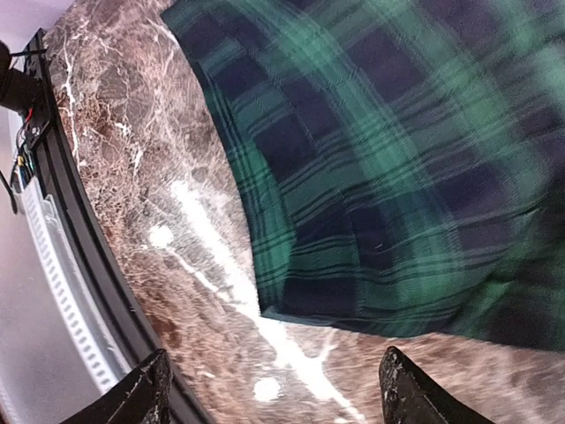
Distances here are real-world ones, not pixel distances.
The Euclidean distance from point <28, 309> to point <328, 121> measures 0.455m.
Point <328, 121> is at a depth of 0.223m.
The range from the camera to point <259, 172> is 0.234m.
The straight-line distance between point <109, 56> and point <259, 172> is 0.283m.
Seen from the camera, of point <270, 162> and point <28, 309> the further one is point <28, 309>.
